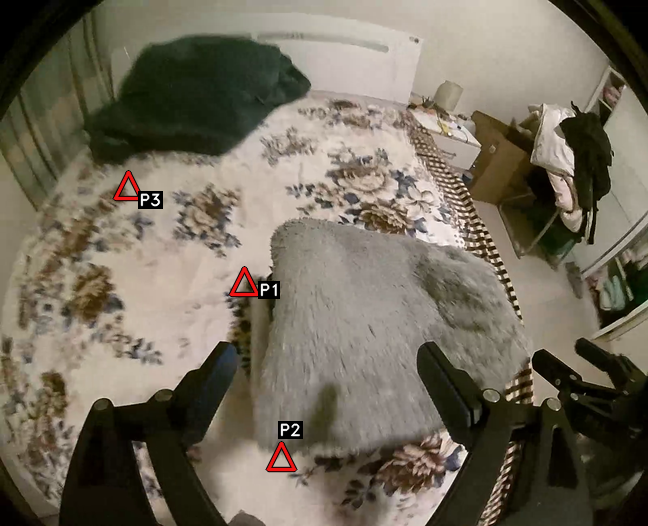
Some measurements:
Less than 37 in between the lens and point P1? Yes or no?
yes

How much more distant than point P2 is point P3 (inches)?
around 7.9 in

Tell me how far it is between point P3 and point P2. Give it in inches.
around 31.3 in

